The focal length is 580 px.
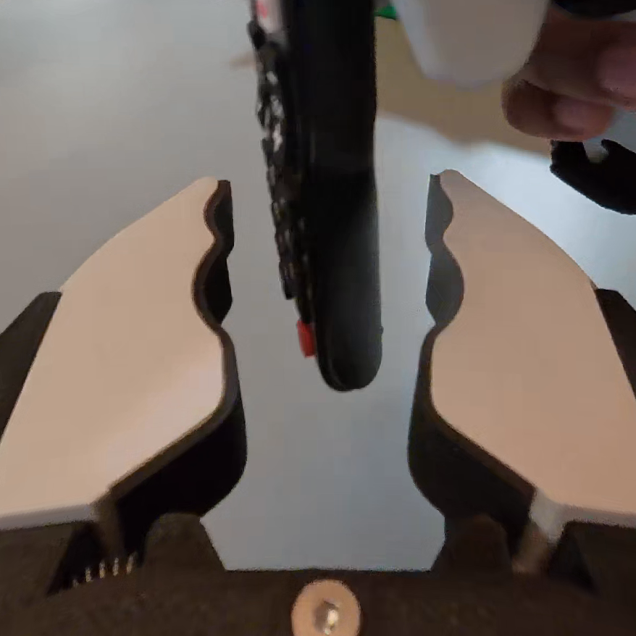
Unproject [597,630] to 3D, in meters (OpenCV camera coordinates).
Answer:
(0.024, 0.025, 0.054)

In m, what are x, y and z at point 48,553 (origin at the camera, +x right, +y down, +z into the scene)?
(-0.027, 0.022, 0.064)

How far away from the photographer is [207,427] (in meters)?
0.074

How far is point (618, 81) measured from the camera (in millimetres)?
108

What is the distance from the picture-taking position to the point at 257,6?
0.303ft

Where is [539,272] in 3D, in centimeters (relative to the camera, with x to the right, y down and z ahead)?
(3.6, -0.9, 9.4)

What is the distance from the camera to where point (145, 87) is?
37.8 centimetres

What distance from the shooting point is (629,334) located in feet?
0.274

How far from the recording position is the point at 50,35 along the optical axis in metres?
0.434

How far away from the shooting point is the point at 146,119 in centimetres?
35.2

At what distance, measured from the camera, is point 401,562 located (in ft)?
0.623

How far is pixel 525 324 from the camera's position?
3.35 inches
